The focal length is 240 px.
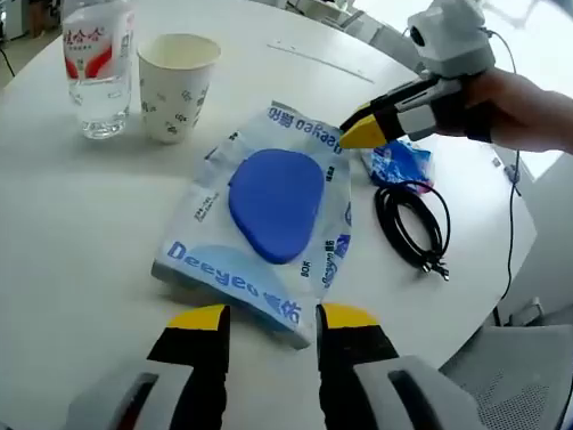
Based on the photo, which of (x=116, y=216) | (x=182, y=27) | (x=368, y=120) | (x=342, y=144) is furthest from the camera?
(x=182, y=27)

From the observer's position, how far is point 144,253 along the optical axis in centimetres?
13.2

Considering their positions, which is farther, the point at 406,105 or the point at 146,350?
the point at 406,105

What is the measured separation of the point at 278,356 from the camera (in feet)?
0.434

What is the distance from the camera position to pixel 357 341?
0.264 ft

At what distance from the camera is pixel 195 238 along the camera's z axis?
0.137 m

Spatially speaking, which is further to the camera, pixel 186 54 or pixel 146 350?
pixel 186 54

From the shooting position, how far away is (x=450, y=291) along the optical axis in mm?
228

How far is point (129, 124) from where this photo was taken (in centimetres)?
17.4

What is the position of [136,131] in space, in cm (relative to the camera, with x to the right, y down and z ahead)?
(-13.3, -7.3, 17.4)

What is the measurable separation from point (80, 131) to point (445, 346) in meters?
0.417

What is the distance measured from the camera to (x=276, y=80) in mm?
312

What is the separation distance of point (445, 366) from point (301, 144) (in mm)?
282

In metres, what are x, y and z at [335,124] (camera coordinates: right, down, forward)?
(0.067, -0.120, 0.302)

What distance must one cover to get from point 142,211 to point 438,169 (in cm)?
46.6

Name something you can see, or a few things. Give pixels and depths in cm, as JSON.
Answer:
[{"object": "paper cup", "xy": [174, 86], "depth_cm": 13.1}]

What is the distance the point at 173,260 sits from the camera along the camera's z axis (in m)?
0.115

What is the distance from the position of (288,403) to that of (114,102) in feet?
0.808
